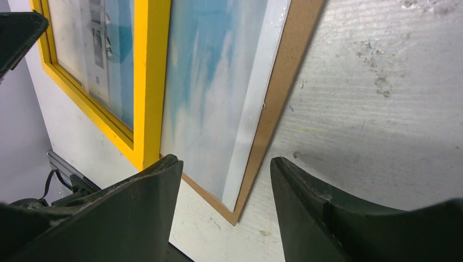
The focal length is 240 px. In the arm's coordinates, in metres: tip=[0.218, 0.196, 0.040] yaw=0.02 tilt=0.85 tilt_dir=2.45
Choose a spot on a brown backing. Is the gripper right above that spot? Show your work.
Brown backing: at (304, 24)
Where the gripper would land: (255, 143)
Error right in the image ≈ 0.029 m
Error up in the image ≈ 0.078 m
Image right, in the arm's axes = (cos(yaw), sin(yaw)) = (cos(0.02), sin(0.02)) = (1.000, 0.020)
Image up, in the arm's axes = (-sin(yaw), cos(yaw)) = (-0.020, 1.000)
Move = error right × image right + error up × image up = 0.029 × (1.000, 0.020) + 0.078 × (-0.020, 1.000) = (0.027, 0.079) m
New position = tip + move = (0.218, 0.196) + (0.027, 0.079) = (0.245, 0.275) m
Length of the move = √(0.027² + 0.079²) = 0.083 m
Lined up (within 0.02 m)? 0.083 ≥ 0.02, so no
